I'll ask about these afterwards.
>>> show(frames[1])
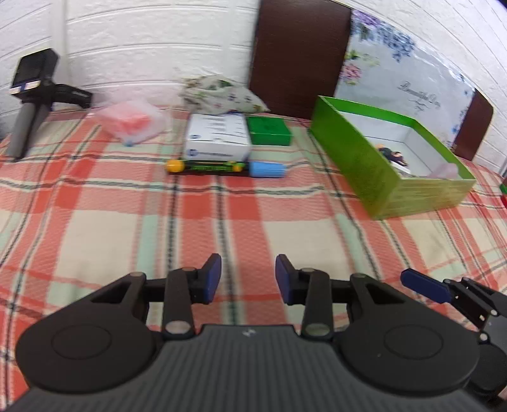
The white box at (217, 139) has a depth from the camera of 0.259 m.
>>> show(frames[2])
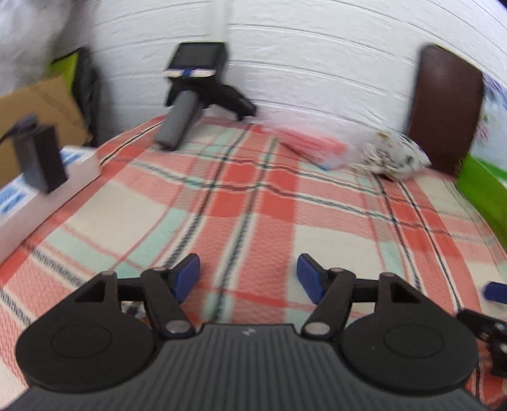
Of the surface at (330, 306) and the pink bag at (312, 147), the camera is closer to the surface at (330, 306).
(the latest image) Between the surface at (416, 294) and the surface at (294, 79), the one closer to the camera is the surface at (416, 294).
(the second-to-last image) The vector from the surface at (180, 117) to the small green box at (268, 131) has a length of 0.146 m.
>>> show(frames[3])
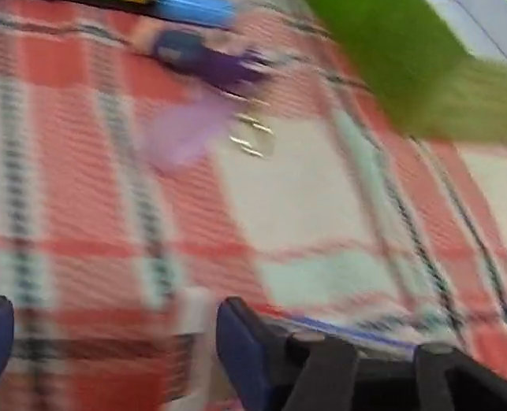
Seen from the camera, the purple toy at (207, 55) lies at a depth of 0.274 m.
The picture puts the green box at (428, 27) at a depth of 0.312 m.
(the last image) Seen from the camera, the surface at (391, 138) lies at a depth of 0.327 m.
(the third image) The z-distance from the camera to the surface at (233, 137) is 0.262 m.
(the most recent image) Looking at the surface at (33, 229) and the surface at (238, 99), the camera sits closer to the surface at (33, 229).
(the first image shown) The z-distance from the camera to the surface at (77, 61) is 0.300 m.
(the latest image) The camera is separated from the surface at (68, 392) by 0.158 m.
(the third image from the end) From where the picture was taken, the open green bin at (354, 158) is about 0.274 m away.
